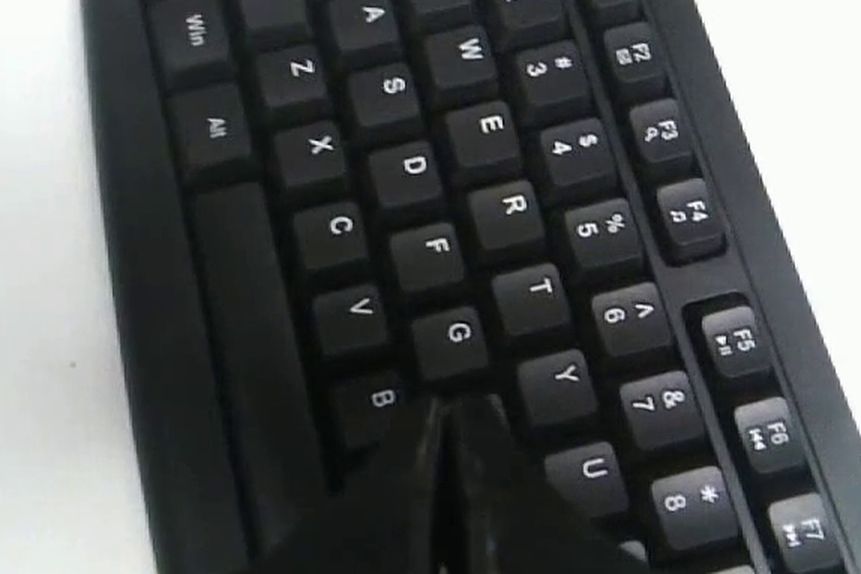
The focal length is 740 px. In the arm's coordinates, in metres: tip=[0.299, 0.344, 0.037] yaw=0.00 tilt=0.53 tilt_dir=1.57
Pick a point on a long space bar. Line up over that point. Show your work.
Long space bar: pixel (252, 328)
Going straight down, the gripper lands at: (442, 473)
Error right in the image ≈ -0.040 m
Error up in the image ≈ 0.029 m
Image right, in the arm's axes = (cos(yaw), sin(yaw)) = (cos(0.00), sin(0.00)) = (1.000, 0.000)
Image up, in the arm's axes = (-sin(yaw), cos(yaw)) = (0.000, 1.000)
Move = error right × image right + error up × image up = -0.040 × (1.000, 0.000) + 0.029 × (0.000, 1.000) = (-0.040, 0.029) m
Target = tip + move = (0.299, 0.344) + (-0.040, 0.029) = (0.259, 0.373) m
Distance to move = √((-0.040)² + 0.029²) = 0.049 m
Lined up before moving (within 0.02 m)? 0.049 ≥ 0.02, so no
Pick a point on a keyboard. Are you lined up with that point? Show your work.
Keyboard: pixel (399, 174)
Going straight down, the gripper lands at: (442, 473)
Error right in the image ≈ -0.010 m
Error up in the image ≈ 0.063 m
Image right, in the arm's axes = (cos(yaw), sin(yaw)) = (cos(0.00), sin(0.00)) = (1.000, 0.000)
Image up, in the arm's axes = (-sin(yaw), cos(yaw)) = (0.000, 1.000)
Move = error right × image right + error up × image up = -0.010 × (1.000, 0.000) + 0.063 × (0.000, 1.000) = (-0.010, 0.063) m
Target = tip + move = (0.299, 0.344) + (-0.010, 0.063) = (0.289, 0.407) m
Distance to move = √((-0.010)² + 0.063²) = 0.064 m
Lined up (within 0.02 m)? 0.064 ≥ 0.02, so no
